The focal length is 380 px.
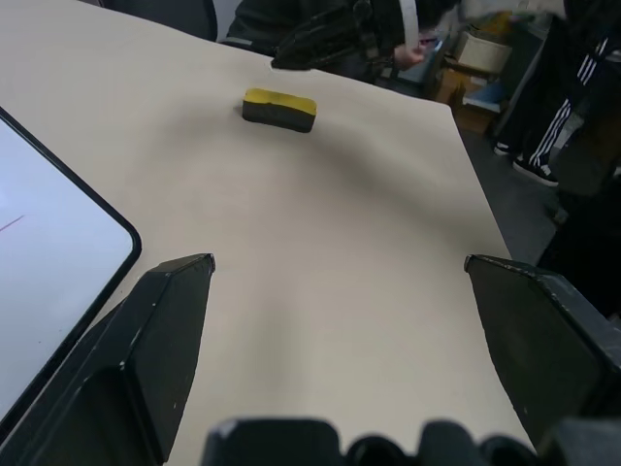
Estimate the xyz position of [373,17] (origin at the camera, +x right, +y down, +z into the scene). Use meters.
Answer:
(0.045, -0.157, 0.275)

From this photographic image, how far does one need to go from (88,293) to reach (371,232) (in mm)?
192

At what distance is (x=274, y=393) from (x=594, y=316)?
15.1cm

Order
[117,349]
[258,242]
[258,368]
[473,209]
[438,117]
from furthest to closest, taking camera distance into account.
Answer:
[438,117] > [473,209] > [258,242] > [258,368] > [117,349]

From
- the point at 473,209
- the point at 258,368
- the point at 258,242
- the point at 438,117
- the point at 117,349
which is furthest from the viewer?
the point at 438,117

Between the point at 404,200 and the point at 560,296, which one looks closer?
the point at 560,296

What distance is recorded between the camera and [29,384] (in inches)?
6.25

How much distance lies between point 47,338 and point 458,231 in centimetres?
29.0

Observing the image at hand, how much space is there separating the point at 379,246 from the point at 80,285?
0.633 ft

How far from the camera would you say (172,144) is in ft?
1.09

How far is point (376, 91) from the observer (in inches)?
21.38

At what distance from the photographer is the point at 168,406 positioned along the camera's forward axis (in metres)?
0.07

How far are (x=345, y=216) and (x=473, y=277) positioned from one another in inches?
8.13

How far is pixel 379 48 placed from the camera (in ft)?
0.93

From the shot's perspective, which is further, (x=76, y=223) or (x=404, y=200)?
(x=404, y=200)

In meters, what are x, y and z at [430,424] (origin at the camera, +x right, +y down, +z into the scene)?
(0.018, 0.028, 0.056)

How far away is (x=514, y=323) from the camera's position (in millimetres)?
79

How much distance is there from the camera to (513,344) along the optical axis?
0.08 m

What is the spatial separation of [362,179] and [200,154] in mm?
145

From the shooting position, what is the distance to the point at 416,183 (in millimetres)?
365

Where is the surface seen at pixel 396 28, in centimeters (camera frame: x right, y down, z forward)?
(6.3, -15.0, 27.7)

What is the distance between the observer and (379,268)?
267 millimetres

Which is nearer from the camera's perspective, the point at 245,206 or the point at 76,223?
the point at 76,223
